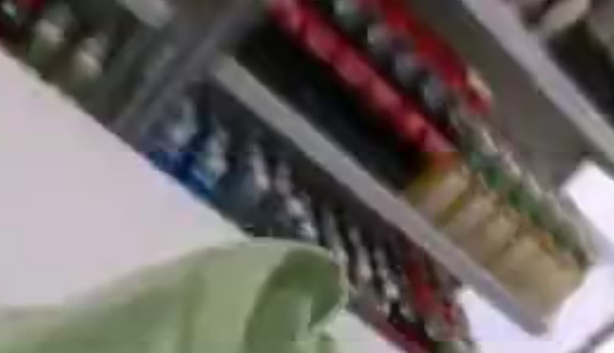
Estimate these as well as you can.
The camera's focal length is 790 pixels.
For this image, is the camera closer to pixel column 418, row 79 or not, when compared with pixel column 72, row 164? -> No.
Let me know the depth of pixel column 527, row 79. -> 172 cm.
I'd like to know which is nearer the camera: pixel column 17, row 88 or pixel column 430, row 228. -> Pixel column 17, row 88.
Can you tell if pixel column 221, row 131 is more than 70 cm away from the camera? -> Yes.
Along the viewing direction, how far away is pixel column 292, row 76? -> 133 cm.
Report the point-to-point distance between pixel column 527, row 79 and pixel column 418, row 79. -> 45 cm.
